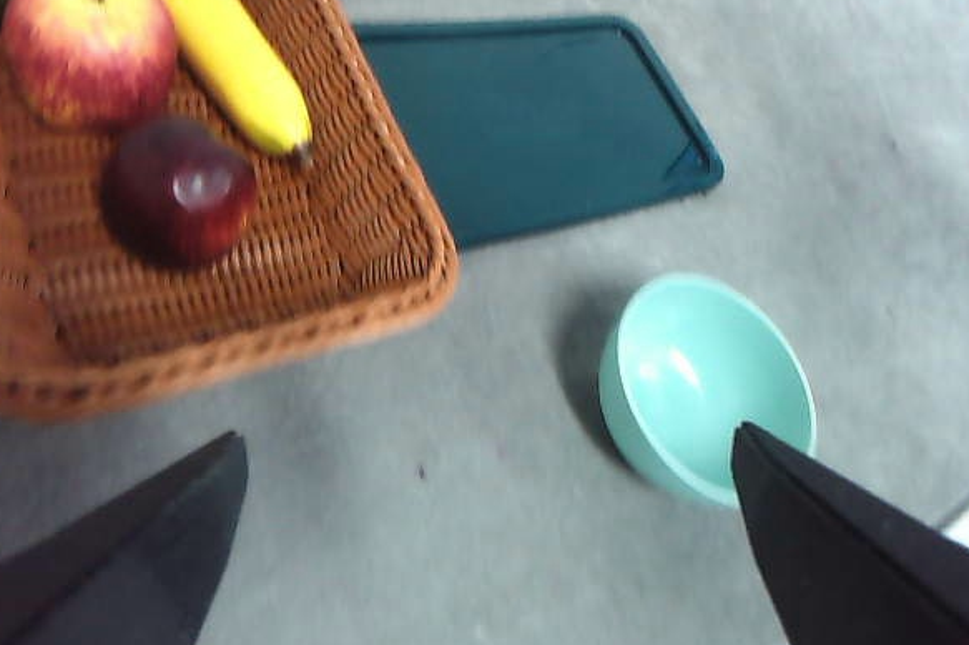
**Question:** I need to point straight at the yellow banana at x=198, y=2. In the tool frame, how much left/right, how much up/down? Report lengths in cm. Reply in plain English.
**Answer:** Aligning the claw with the yellow banana at x=198, y=2 in the gripper's own frame takes 14.3 cm to the left and 6.3 cm up.

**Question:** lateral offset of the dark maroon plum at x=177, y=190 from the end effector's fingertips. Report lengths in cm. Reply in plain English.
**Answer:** Measured left/right from the fingertips, the dark maroon plum at x=177, y=190 sits 12.7 cm to the left.

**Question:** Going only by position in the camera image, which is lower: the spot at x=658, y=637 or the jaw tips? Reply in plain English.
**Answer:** In the camera image, the spot at x=658, y=637 appears lower than the jaw tips.

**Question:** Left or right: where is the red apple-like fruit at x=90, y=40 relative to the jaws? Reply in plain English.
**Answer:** Relative to the end effector, the red apple-like fruit at x=90, y=40 falls on the left.

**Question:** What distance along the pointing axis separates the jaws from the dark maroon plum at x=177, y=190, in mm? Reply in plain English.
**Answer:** In the gripper's forward direction, the gap from the tips to the dark maroon plum at x=177, y=190 measures 189 mm.

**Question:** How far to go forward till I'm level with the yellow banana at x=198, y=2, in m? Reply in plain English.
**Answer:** The forward offset of the yellow banana at x=198, y=2 from the gripper's fingertips along the gripper's axis is 0.283 m.

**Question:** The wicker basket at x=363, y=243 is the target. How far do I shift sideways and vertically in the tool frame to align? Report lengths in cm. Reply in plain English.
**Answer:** In gripper coordinates, pointing the fingers straight at the wicker basket at x=363, y=243 calls for a shift of 6.6 cm to the left and 4.9 cm down.

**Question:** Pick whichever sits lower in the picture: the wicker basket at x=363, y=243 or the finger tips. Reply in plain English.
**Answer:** In the picture, the finger tips appear lower than the wicker basket at x=363, y=243.

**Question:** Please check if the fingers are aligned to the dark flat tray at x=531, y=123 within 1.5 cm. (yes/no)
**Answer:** No.

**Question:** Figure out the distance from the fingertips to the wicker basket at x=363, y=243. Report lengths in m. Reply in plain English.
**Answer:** The straight-line distance between the gripper tips and the wicker basket at x=363, y=243 is 0.264 m.

